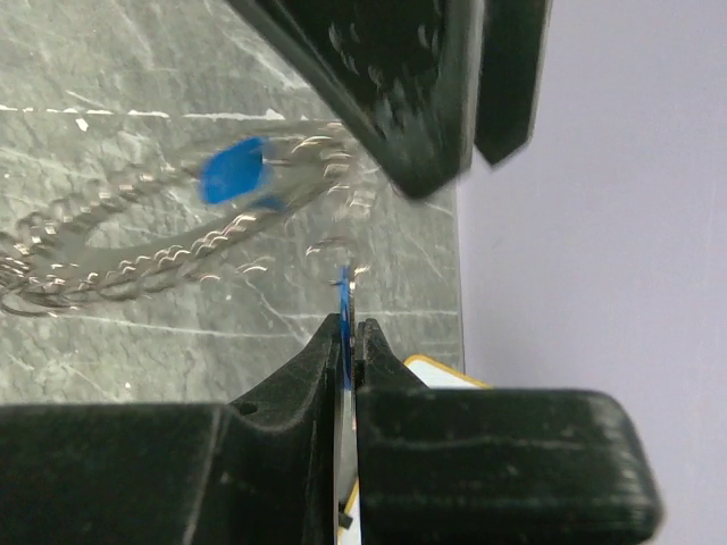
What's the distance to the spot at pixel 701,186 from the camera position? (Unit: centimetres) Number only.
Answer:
45.7
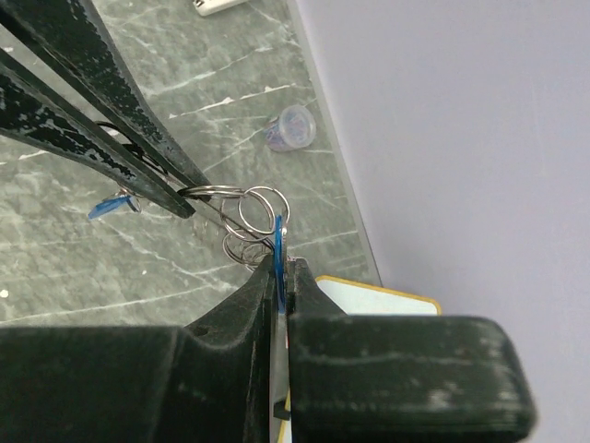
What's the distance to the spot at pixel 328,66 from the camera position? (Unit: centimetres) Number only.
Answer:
60.1
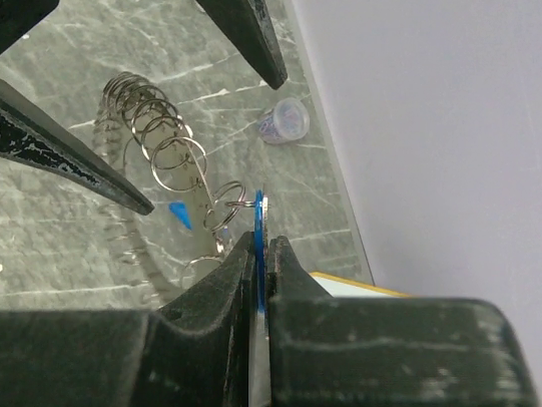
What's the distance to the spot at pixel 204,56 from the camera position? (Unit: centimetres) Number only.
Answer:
53.7
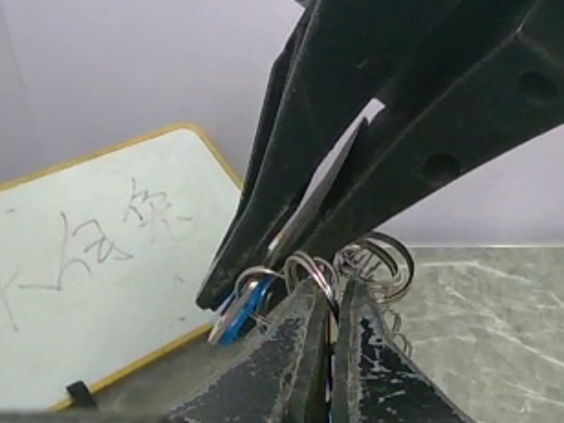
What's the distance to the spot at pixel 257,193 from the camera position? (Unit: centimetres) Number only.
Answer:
17.3
